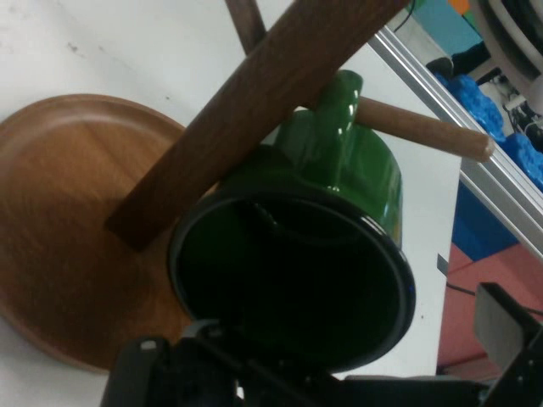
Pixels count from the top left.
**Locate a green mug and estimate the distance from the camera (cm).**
(x=339, y=255), 25 centimeters

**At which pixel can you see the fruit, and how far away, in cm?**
Not in view.

